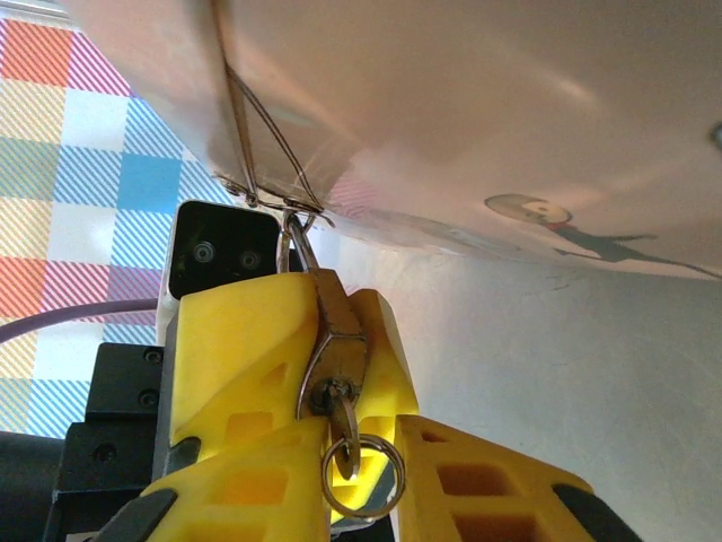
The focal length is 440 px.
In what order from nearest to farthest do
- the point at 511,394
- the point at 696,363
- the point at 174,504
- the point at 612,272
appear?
the point at 174,504 → the point at 696,363 → the point at 612,272 → the point at 511,394

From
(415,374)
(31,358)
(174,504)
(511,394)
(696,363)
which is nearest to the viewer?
(174,504)

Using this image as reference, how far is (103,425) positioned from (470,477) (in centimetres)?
11.1

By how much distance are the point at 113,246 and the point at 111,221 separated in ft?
0.12

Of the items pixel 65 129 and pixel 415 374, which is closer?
pixel 415 374

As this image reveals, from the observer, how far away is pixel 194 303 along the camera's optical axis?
9.8 cm

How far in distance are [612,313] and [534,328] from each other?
41mm

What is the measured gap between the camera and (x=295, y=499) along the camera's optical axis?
6.1cm

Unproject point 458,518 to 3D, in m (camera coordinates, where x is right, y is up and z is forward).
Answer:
(0.013, -0.032, 0.057)

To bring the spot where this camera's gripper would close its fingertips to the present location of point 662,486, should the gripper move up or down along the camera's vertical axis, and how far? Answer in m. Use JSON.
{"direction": "down", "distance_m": 0.021}

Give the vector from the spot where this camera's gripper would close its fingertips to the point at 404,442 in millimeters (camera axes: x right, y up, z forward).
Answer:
(7, 6, -16)

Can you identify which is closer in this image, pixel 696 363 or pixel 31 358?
pixel 696 363

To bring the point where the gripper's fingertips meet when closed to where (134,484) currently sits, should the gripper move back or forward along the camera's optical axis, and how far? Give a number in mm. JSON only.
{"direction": "forward", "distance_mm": 31}

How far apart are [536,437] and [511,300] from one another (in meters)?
0.06

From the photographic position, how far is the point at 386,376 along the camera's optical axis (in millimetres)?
94

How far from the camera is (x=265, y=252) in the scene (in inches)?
7.15

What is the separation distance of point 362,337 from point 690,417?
88 mm

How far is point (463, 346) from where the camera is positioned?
0.23 metres

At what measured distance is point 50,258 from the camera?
0.65 metres

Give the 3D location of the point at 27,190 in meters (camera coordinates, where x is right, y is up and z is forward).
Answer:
(-0.488, 0.122, 0.652)

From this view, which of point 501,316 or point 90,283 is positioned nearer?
point 501,316

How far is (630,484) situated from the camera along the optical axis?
4.87 inches

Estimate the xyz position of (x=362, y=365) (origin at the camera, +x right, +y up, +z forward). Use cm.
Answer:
(0.1, -1.9, 8.9)

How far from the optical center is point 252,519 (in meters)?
0.06

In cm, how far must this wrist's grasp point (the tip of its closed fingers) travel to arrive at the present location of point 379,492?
3.3

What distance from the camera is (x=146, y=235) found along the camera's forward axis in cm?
68.3

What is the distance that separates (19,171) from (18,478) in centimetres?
65.0
